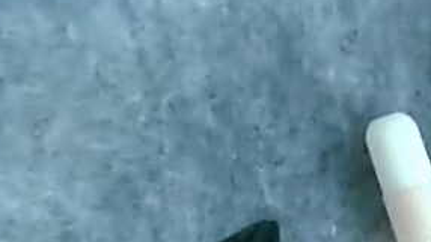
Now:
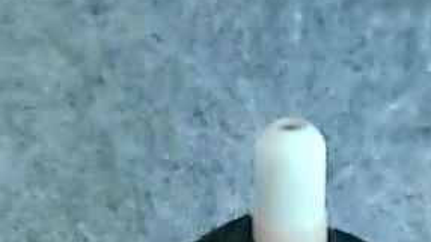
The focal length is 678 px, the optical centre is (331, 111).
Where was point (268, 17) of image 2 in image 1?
out of view
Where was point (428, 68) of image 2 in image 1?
out of view
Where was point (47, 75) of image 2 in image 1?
out of view
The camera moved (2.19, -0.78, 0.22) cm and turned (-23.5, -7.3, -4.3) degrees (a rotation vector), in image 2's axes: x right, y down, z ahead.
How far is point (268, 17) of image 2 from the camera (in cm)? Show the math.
Match in image 1: out of view, so can't triangulate
Estimated depth ≈ 13.8 cm
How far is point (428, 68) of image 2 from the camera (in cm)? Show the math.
Match in image 1: out of view, so can't triangulate
Estimated depth ≈ 14.3 cm
